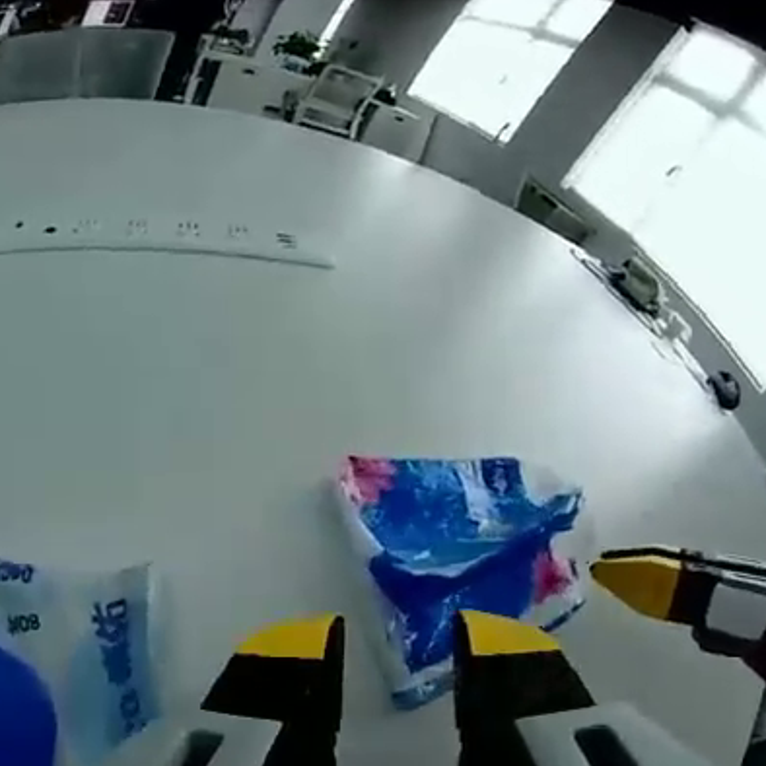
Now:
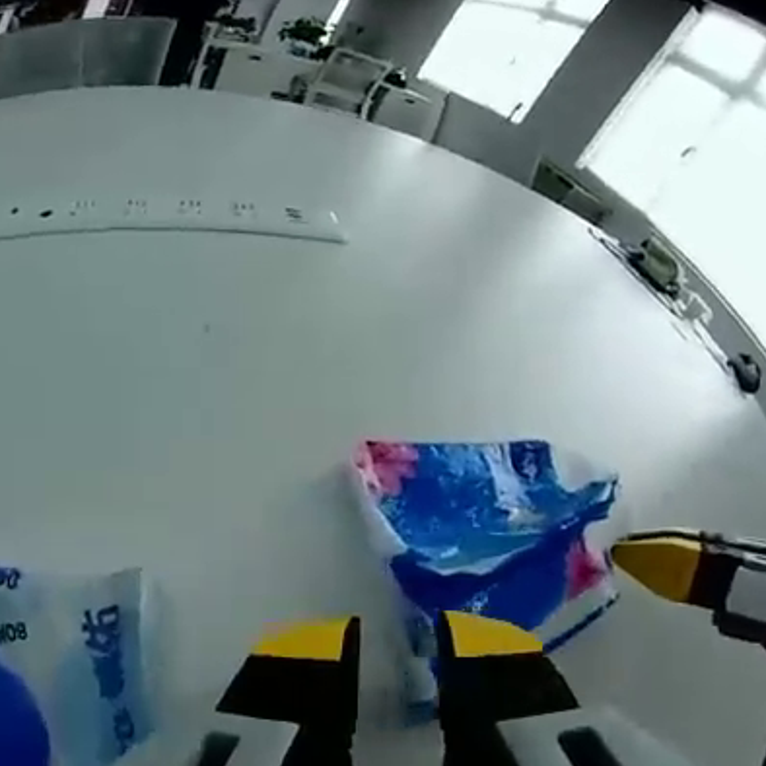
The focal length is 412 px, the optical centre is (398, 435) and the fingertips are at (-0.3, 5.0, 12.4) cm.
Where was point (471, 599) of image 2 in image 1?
[445, 600]
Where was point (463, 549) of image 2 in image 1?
[434, 553]
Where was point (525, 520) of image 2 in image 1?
[494, 529]
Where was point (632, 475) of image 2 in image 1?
[612, 492]
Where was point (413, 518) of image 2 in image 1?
[390, 525]
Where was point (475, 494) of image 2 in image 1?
[447, 506]
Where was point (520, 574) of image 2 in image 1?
[490, 578]
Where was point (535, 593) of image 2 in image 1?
[505, 597]
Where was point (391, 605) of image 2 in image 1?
[371, 604]
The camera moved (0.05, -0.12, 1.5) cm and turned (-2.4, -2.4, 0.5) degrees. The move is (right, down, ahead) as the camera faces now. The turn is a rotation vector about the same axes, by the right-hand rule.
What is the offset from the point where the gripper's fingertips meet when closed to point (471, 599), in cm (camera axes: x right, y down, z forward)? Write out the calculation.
Same point in image 1: (445, 600)
Lens distortion: too large to triangulate
Estimated depth ~ 14.6 cm
Right of the camera ~ 2.8 cm
Down from the camera ~ 6.2 cm
From the fingertips = (right, down, depth) - fingertips = (2.8, 6.2, 14.6) - (-0.3, 5.0, 12.4) = (3.1, 1.2, 2.2) cm
Would the fingertips close on that exact spot? no
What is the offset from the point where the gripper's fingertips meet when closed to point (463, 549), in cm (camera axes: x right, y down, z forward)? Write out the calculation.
Same point in image 1: (434, 553)
Lens distortion: small
Corrected for the turn = (434, 553) rotated by (2.4, 2.4, -0.5) degrees = (452, 535)
Shift in y = 535 - 549 = -14 px
Pixels from centre = 535 - 435 = 100 px
Depth = (focal length * move down - pixels from centre * move ahead) / shift = (412 * (-0.12) - 100 * 1.5) / (-14) = (-49.44 - 150) / (-14) = -199.44 / (-14) = 14.2 cm
Right of the camera ~ 2.3 cm
Down from the camera ~ 4.1 cm
From the fingertips = (right, down, depth) - fingertips = (2.3, 4.1, 14.2) - (-0.3, 5.0, 12.4) = (2.6, -0.9, 1.8) cm
Would the fingertips close on that exact spot? no
